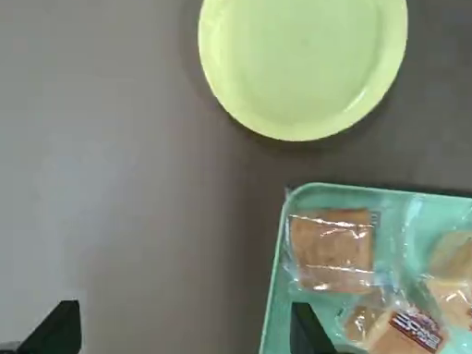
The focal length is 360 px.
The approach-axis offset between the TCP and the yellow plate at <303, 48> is 20.2 cm.
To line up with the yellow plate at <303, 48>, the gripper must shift right.
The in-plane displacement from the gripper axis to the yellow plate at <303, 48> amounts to 9.6 cm to the right and 16.0 cm up.
